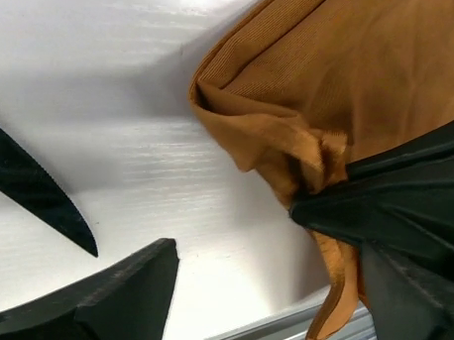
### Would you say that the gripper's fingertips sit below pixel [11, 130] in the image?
yes

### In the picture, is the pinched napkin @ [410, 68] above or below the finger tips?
above

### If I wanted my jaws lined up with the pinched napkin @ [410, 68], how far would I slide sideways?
7.8 centimeters right

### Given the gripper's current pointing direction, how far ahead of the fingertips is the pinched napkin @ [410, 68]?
11.4 centimeters

